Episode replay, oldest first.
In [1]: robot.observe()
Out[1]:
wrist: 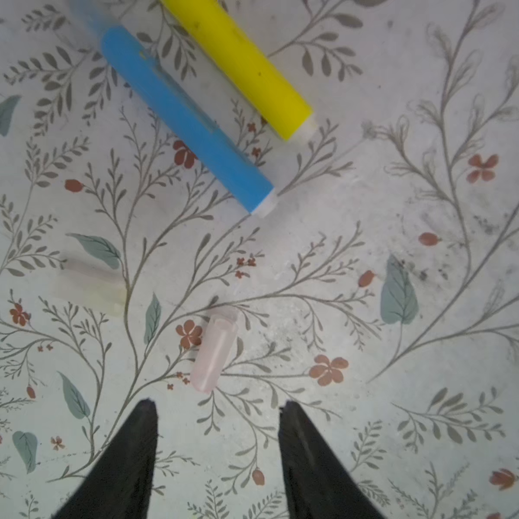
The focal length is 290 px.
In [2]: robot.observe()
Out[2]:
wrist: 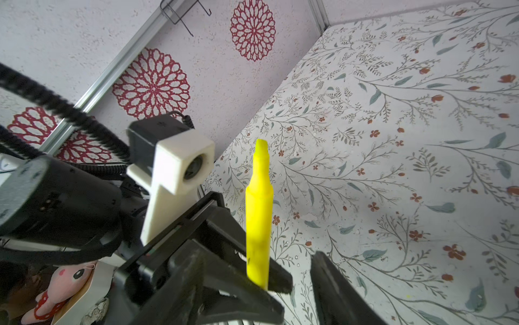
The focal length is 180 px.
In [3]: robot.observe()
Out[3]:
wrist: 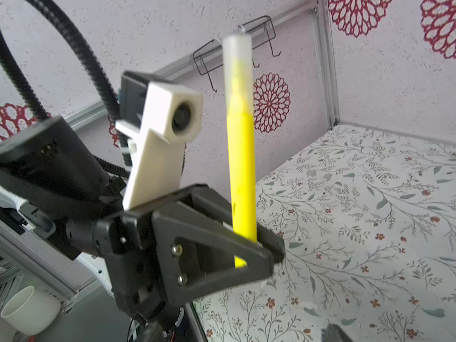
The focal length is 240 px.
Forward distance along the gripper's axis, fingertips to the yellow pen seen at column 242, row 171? 6.4 cm.
